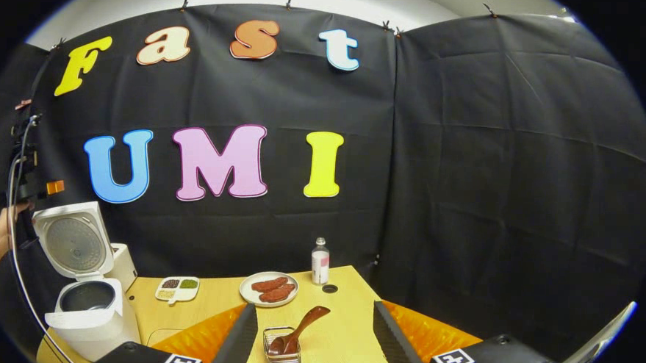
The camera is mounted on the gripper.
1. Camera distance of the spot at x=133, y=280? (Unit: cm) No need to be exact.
Roughly 62 cm from the viewpoint.
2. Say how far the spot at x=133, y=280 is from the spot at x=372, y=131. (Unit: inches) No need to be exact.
50 in or so.
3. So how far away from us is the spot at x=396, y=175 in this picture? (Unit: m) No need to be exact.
About 1.07 m.
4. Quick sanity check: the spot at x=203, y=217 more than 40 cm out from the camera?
yes
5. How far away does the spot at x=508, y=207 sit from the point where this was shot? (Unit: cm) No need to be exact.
65 cm, roughly.
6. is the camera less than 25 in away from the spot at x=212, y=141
no
